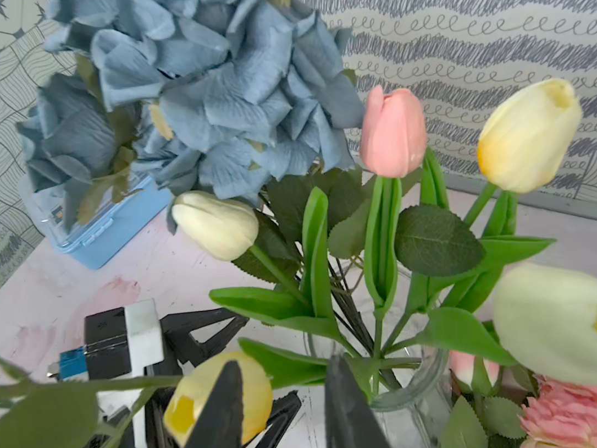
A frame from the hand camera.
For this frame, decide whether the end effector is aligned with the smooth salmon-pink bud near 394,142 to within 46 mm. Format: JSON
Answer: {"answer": false}
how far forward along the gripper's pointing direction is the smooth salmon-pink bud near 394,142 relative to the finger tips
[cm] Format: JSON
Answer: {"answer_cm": 10.6}
